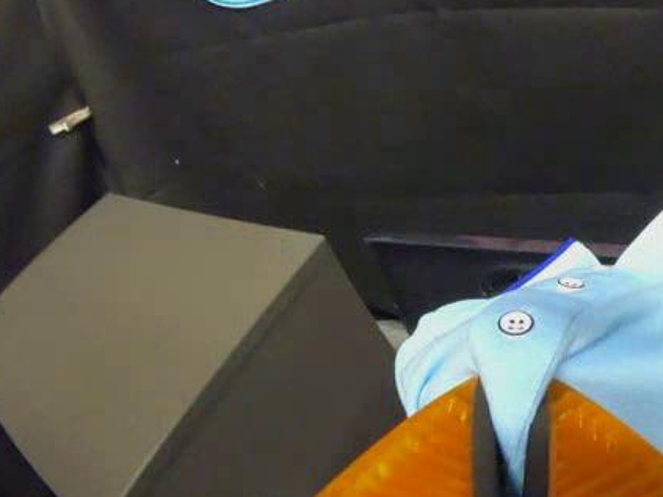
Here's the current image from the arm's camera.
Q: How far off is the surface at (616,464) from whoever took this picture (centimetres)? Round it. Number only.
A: 9
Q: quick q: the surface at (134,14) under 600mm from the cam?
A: No
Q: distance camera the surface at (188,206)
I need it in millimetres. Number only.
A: 1359
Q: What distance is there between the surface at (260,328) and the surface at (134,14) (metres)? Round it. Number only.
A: 0.96
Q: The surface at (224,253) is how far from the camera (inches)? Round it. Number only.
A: 17
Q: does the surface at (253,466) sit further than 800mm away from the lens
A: No
